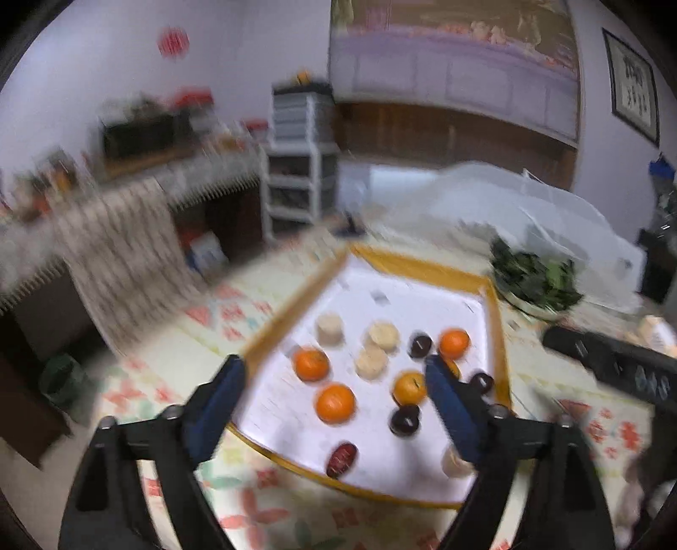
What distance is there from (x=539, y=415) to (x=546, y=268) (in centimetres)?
26.1

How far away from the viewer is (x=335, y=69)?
47.11 inches

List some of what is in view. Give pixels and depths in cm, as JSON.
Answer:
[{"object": "tray", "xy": [497, 334], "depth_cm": 25.5}]

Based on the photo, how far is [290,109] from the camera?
1230mm

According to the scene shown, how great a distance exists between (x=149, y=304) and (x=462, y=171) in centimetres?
98.3

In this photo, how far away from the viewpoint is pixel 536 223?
49.1cm

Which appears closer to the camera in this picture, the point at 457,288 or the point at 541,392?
the point at 541,392

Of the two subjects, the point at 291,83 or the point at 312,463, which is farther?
the point at 291,83

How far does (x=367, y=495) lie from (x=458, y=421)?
0.095 m

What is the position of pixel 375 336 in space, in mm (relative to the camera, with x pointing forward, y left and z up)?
(259, -40, -50)

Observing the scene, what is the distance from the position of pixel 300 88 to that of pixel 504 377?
1579 millimetres

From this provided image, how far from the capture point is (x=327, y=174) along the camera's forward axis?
1.435m

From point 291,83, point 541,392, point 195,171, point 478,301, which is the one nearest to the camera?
point 541,392

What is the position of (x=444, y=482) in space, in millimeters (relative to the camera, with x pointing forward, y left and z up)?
(147, -84, -152)

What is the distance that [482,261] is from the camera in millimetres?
475

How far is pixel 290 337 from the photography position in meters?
0.282

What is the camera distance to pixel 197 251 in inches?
49.65

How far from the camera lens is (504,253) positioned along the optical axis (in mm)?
377
